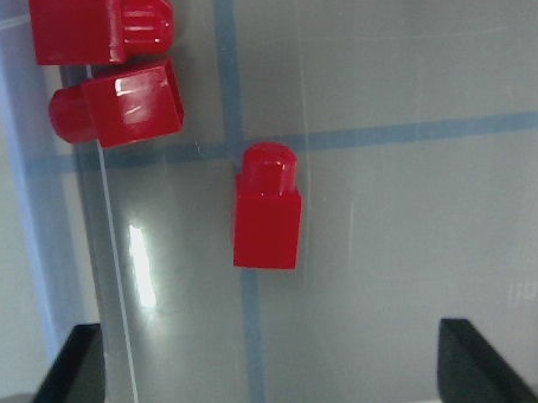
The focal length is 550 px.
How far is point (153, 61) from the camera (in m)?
0.27
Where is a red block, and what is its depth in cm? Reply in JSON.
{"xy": [267, 208], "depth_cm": 26.9}
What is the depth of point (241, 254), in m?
0.27
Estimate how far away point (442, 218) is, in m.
0.32
